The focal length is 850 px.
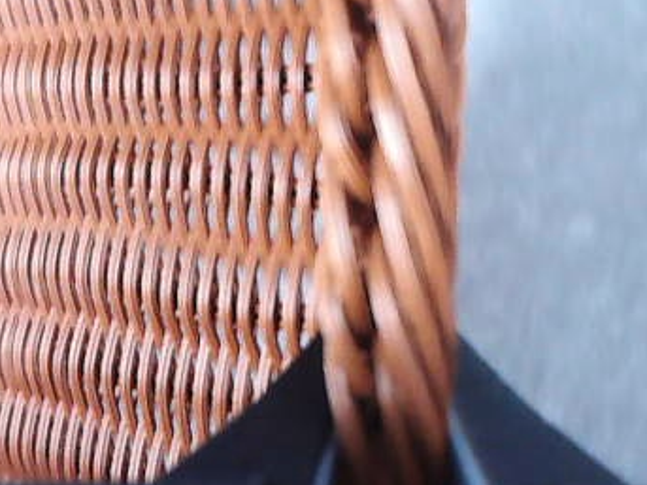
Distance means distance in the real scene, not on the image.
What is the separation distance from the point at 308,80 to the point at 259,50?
14 millimetres

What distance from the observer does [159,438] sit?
202 millimetres

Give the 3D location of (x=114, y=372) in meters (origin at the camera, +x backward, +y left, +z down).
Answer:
(-0.210, 0.049, 0.030)

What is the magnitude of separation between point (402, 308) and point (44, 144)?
0.16 meters

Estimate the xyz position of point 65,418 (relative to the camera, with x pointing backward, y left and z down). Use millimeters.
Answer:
(-219, 62, 42)

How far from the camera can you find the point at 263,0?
0.18 metres

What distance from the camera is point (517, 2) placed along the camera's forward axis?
44.4cm

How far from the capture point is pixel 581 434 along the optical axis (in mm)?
361

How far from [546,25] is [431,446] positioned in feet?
1.25

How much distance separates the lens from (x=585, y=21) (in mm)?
426

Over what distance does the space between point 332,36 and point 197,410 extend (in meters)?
0.12

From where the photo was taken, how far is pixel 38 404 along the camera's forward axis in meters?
0.22

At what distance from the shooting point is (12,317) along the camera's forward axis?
22.9 cm

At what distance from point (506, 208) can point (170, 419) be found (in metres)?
0.25

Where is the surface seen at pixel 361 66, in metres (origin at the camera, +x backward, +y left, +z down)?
(-0.091, -0.004, -0.019)

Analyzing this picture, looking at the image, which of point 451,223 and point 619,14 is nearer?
point 451,223

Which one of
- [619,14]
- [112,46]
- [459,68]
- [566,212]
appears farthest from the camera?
[619,14]

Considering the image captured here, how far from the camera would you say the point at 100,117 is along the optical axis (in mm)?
209

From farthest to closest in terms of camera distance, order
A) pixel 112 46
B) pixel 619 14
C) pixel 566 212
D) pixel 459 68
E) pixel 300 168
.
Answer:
pixel 619 14
pixel 566 212
pixel 112 46
pixel 300 168
pixel 459 68

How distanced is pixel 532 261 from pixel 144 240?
0.771 feet

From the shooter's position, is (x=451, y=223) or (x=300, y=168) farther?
(x=300, y=168)

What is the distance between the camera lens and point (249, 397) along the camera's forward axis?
185mm

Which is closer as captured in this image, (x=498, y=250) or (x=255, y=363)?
(x=255, y=363)
